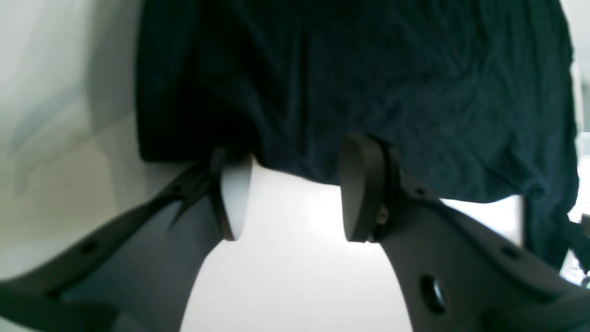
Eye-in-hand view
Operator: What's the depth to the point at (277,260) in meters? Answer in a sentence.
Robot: Along the camera's viewing axis, the point at (277,260) is 0.124 m out.
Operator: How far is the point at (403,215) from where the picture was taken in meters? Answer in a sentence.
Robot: The camera's distance to the point at (403,215) comes out to 0.081 m.
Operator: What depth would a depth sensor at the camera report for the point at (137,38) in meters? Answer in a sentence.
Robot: The camera sees the point at (137,38) at a depth of 0.091 m.
